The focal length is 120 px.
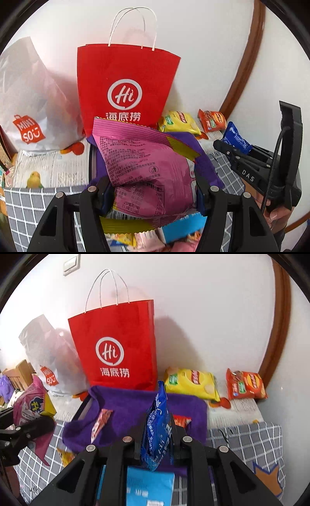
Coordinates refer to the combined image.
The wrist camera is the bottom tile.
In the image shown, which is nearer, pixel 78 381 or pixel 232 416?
pixel 232 416

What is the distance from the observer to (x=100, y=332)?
0.246 meters

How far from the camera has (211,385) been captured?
14.10 inches

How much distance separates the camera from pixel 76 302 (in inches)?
11.20

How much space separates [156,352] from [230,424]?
1.097ft

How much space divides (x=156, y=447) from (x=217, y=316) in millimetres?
404

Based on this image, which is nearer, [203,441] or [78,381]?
[203,441]

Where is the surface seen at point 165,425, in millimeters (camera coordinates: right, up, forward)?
(5, -27, 78)

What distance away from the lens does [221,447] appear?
6.4 centimetres

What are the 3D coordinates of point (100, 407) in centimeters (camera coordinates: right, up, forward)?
(-17.4, -6.6, 33.2)

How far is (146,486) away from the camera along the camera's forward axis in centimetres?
14.0

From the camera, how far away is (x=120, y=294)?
0.284 metres

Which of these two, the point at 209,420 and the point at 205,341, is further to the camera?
the point at 205,341

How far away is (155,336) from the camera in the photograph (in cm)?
37.5

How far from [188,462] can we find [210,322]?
1.295 feet

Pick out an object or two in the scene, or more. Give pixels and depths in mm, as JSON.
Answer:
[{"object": "yellow chip bag", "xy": [192, 384], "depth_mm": 354}, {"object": "red paper bag", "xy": [116, 347], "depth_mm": 272}, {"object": "light blue packet", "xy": [149, 487], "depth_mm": 140}, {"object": "red packet", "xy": [101, 424], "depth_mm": 261}, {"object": "grey checked cloth", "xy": [242, 440], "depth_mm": 235}, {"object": "blue snack packet", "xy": [158, 428], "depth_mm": 76}]

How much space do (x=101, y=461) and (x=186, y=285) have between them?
0.417 metres

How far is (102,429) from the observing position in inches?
10.95
